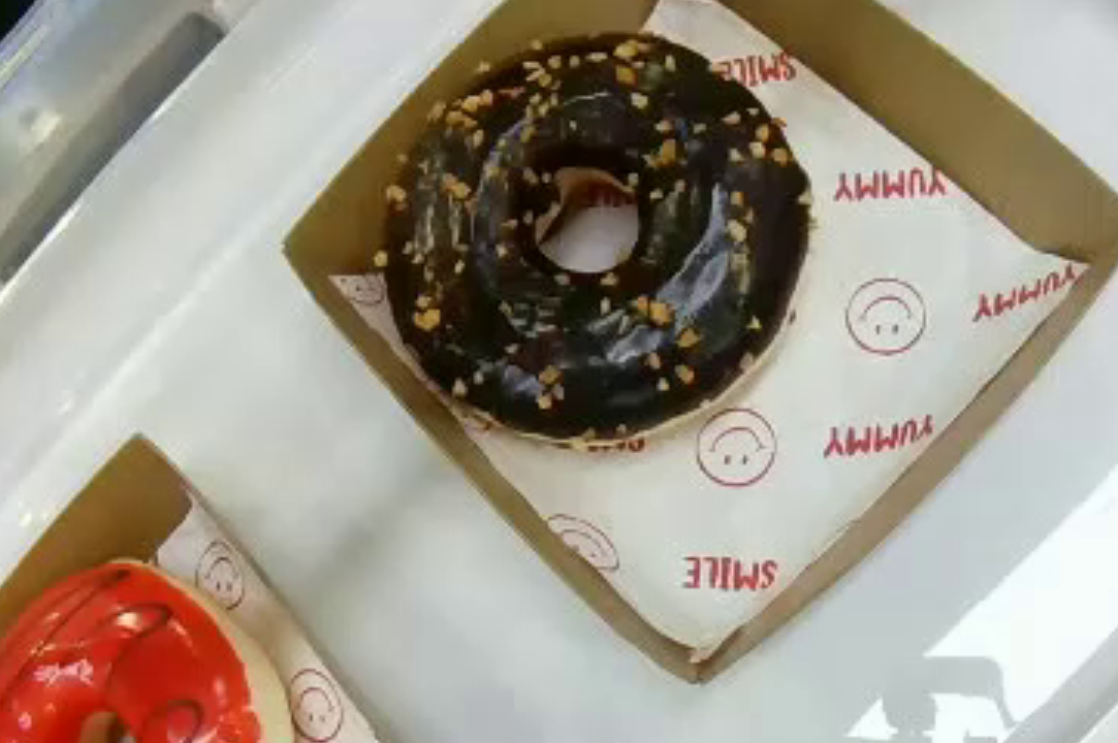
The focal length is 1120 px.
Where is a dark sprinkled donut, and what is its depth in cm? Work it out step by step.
Position in the image: (562, 351)
Edge pixels: (493, 416), (699, 56)
Size in pixels = sqrt((699 - 493)**2 + (416 - 56)**2) = 415 px
Real size ~ 9.2 cm
Distance from the camera = focal length * real size / size in pixels = 1120 * 9.2 / 415 = 24.8 cm
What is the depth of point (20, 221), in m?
0.289
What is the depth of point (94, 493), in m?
0.256
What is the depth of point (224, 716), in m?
0.236
